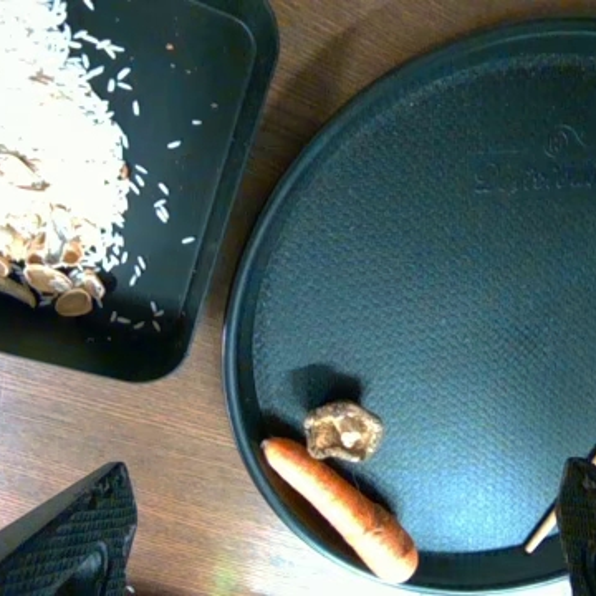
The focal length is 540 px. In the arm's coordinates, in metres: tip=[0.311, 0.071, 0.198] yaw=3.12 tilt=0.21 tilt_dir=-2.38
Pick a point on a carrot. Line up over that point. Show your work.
Carrot: at (366, 523)
Spot straight below the gripper: (291, 246)
Error right in the image ≈ 0.040 m
Error up in the image ≈ -0.169 m
Image right, in the arm's axes = (cos(yaw), sin(yaw)) = (cos(3.12), sin(3.12)) = (-1.000, 0.022)
Image up, in the arm's axes = (-sin(yaw), cos(yaw)) = (-0.022, -1.000)
Move = error right · image right + error up · image up = 0.040 · (-1.000, 0.022) + (-0.169) · (-0.022, -1.000) = (-0.036, 0.170) m
Target = tip + move = (0.311, 0.071) + (-0.036, 0.170) = (0.275, 0.241) m
Distance to move = √((-0.036)² + 0.170²) = 0.174 m
Lined up to begin with (within 0.02 m)? 0.174 ≥ 0.02, so no
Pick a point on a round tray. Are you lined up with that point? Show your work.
Round tray: at (527, 206)
Spot straight below the gripper: (291, 246)
Error right in the image ≈ 0.133 m
Error up in the image ≈ 0.020 m
Image right, in the arm's axes = (cos(yaw), sin(yaw)) = (cos(3.12), sin(3.12)) = (-1.000, 0.022)
Image up, in the arm's axes = (-sin(yaw), cos(yaw)) = (-0.022, -1.000)
Move = error right · image right + error up · image up = 0.133 · (-1.000, 0.022) + 0.020 · (-0.022, -1.000) = (-0.133, -0.017) m
Target = tip + move = (0.311, 0.071) + (-0.133, -0.017) = (0.178, 0.054) m
Distance to move = √((-0.133)² + (-0.017)²) = 0.134 m
Lined up (within 0.02 m)? 0.134 ≥ 0.02, so no
